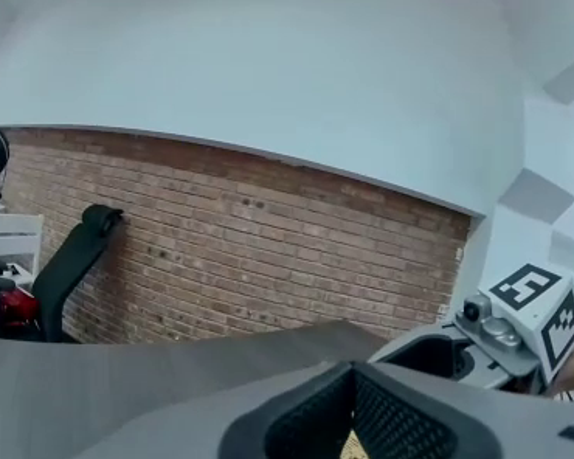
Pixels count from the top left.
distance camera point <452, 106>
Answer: 90.2 cm
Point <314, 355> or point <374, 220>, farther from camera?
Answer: point <374, 220>
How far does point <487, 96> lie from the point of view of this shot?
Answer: 87.0 cm
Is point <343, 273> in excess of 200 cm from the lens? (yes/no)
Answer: no
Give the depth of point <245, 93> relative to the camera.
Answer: 104.9 cm
